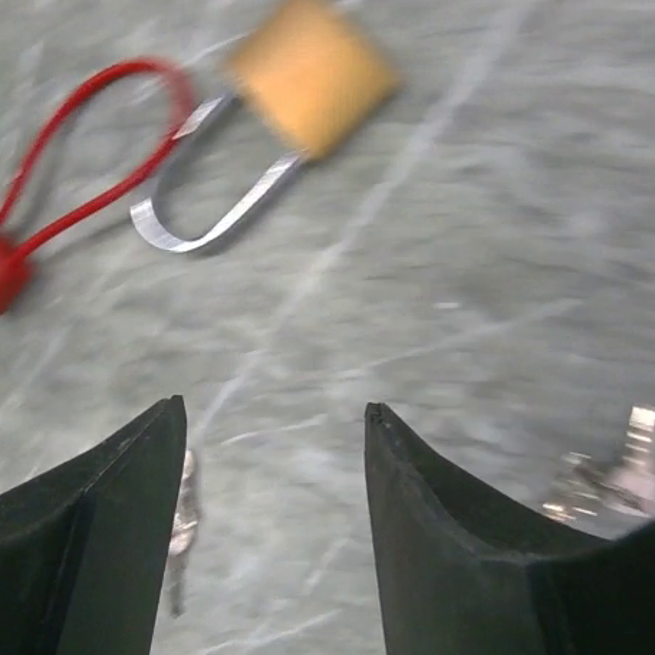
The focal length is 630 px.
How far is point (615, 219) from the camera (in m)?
0.231
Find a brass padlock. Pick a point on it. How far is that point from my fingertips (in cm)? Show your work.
Where the fingertips would meet: pixel (271, 414), depth ≈ 14.9 cm
Brass padlock: pixel (312, 73), depth ≈ 23.9 cm
Ahead = object depth - fingertip depth = 23.9 - 14.9 = 9.0 cm
Right of the fingertips ≈ 1.2 cm
Down from the fingertips ≈ -11.9 cm
Straight-line distance = √(ahead² + right² + down²) = √(9.0² + 1.2² + (-11.9)²) = 15.0 cm
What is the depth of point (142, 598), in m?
0.109
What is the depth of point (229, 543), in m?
0.266
